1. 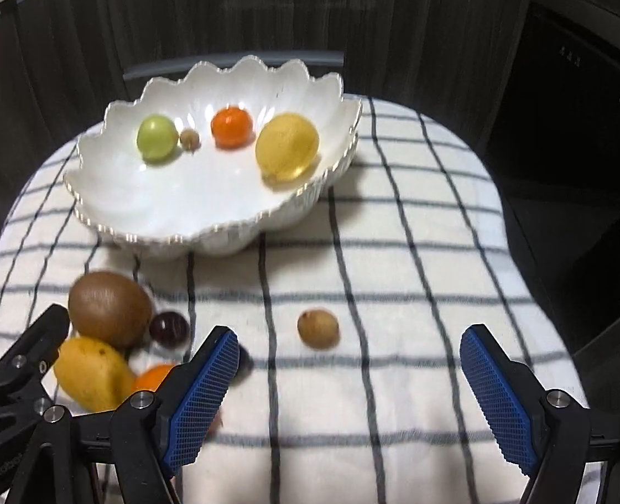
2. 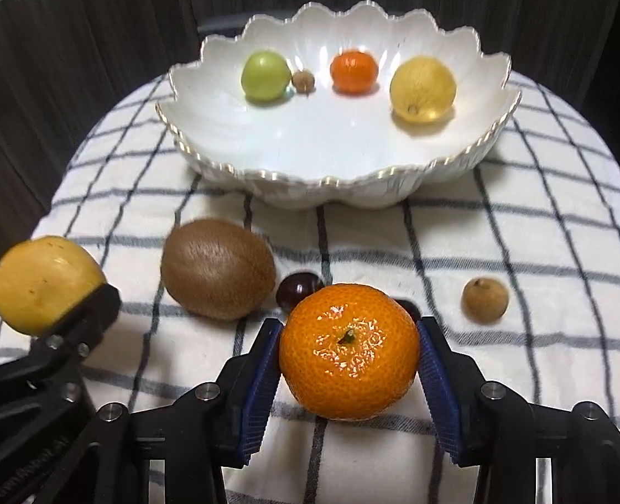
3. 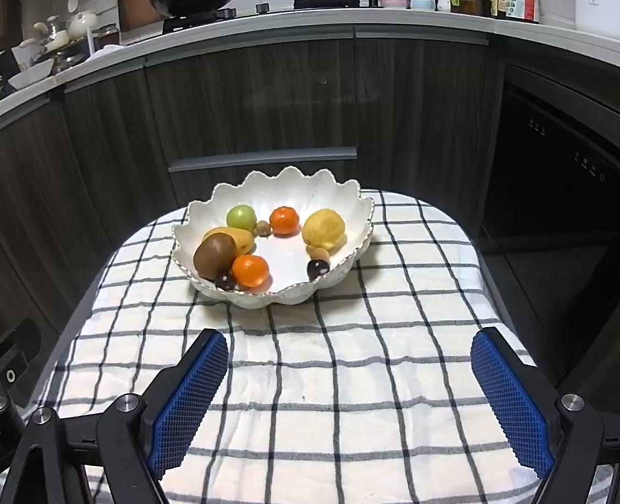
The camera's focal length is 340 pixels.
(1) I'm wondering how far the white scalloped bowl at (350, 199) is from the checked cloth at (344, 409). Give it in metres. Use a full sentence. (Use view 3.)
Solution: Measured point to point, the checked cloth at (344, 409) and the white scalloped bowl at (350, 199) are 0.311 m apart.
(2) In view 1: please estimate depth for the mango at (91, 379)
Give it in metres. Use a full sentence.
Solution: From the lens, the mango at (91, 379) is about 0.166 m away.
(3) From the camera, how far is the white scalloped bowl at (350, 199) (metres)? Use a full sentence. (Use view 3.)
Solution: Measured from the camera, the white scalloped bowl at (350, 199) is 0.510 m away.
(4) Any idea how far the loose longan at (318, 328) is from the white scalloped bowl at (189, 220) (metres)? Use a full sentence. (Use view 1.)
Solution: The 3D distance between the loose longan at (318, 328) and the white scalloped bowl at (189, 220) comes to 0.157 m.
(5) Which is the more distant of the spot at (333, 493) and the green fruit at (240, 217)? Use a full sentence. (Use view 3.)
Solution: Comparing the spot at (333, 493) with the green fruit at (240, 217), the object at greater depth is the green fruit at (240, 217).
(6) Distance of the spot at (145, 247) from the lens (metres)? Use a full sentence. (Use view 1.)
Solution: The camera sees the spot at (145, 247) at a depth of 0.208 m.
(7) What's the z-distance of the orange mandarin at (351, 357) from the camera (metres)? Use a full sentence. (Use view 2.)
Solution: The estimated depth of the orange mandarin at (351, 357) from the camera is 0.093 m.
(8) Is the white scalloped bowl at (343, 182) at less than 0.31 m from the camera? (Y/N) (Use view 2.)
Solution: Y.
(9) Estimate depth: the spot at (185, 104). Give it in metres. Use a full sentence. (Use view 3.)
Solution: The distance between the lens and the spot at (185, 104) is 0.865 m.
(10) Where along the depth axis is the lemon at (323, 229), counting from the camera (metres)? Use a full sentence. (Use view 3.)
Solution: Judging by eye, the lemon at (323, 229) is 0.456 m from the camera.
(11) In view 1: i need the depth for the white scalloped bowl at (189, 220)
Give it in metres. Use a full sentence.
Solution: The depth at the white scalloped bowl at (189, 220) is 0.290 m.
